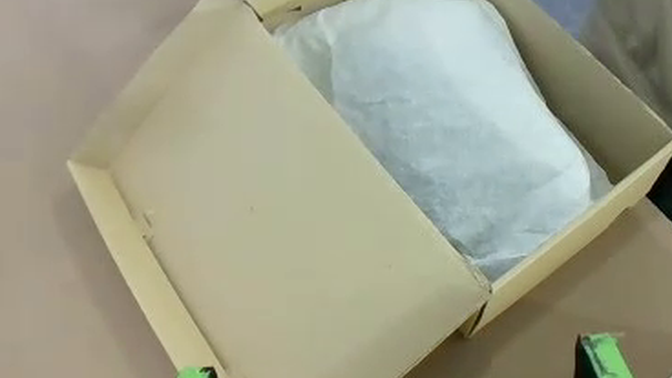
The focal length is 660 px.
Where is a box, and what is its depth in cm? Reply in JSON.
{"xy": [280, 262], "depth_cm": 48.8}
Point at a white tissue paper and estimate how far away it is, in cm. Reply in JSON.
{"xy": [417, 64], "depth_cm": 56.2}
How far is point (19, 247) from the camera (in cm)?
54.3
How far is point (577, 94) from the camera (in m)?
0.59
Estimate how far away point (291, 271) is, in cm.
48.3
